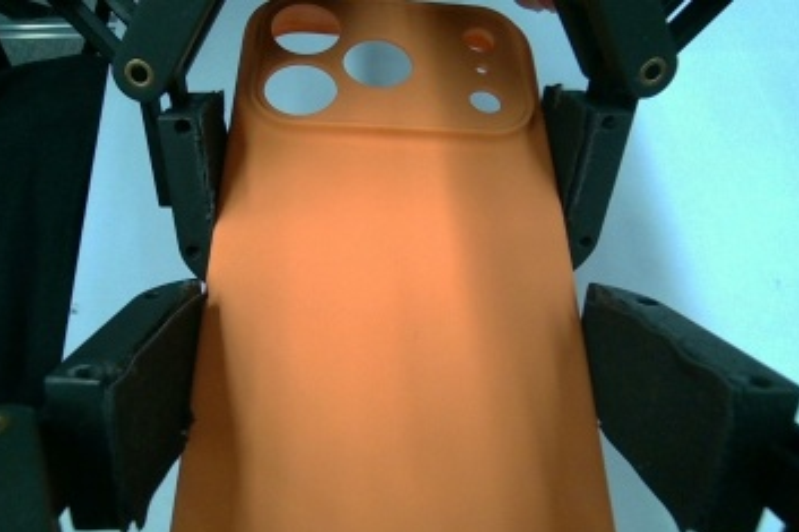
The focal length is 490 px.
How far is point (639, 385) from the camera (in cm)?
7.1
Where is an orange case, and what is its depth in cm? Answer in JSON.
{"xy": [397, 426], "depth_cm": 8.0}
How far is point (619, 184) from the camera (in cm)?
20.2
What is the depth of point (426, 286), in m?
0.087
